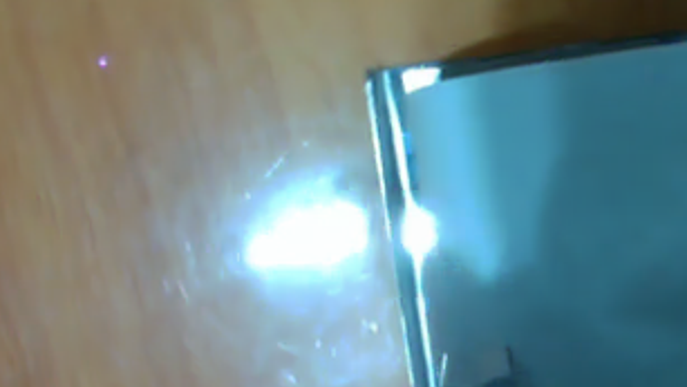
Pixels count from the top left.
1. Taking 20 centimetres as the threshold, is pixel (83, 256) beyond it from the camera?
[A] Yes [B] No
A
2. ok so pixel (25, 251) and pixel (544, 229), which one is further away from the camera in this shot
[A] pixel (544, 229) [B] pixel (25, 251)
B
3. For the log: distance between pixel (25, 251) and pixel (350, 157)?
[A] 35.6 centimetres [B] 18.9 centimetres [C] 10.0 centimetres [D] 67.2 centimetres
C
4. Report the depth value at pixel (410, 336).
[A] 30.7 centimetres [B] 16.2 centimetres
A
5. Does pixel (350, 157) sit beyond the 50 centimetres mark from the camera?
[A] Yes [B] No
B
